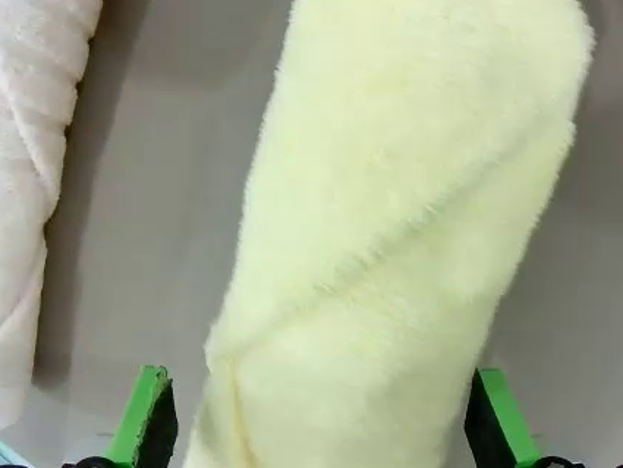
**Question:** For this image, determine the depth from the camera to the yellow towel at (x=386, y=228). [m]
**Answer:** 0.099 m.

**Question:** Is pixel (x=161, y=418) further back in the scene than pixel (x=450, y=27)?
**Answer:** Yes.

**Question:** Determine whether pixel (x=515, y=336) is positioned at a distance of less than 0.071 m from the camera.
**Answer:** No.

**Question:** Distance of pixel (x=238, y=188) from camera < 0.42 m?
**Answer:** Yes.

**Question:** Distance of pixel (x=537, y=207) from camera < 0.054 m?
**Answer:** No.

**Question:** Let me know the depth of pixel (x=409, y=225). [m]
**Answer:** 0.099 m.

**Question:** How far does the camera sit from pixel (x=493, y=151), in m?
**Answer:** 0.095 m.

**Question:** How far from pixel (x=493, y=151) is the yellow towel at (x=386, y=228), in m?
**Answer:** 0.025 m.

